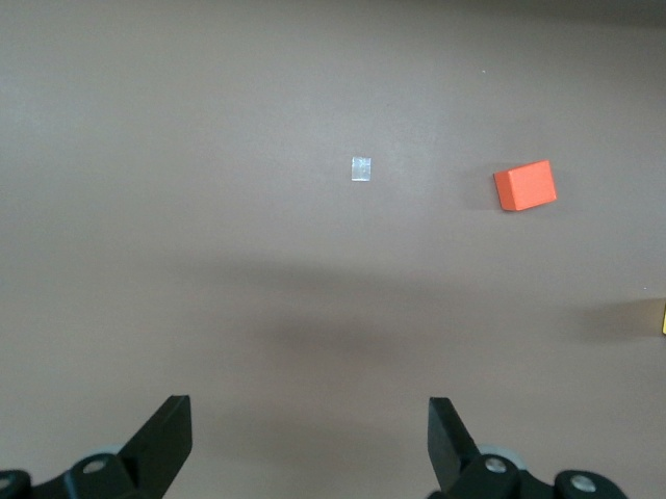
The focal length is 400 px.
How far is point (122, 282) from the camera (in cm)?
55.7
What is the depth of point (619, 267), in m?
0.532
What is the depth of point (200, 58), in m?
0.514
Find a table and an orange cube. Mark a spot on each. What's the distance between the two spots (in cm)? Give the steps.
Table: pixel (312, 218), depth ≈ 53.7 cm
Orange cube: pixel (526, 186), depth ≈ 47.6 cm
Gap across the image ≈ 25.9 cm
Depth gap = 53.7 - 47.6 = 6.1 cm
Distance = sqrt(gap across the image^2 + depth gap^2) = sqrt(25.9^2 + 6.1^2) = 26.6 cm
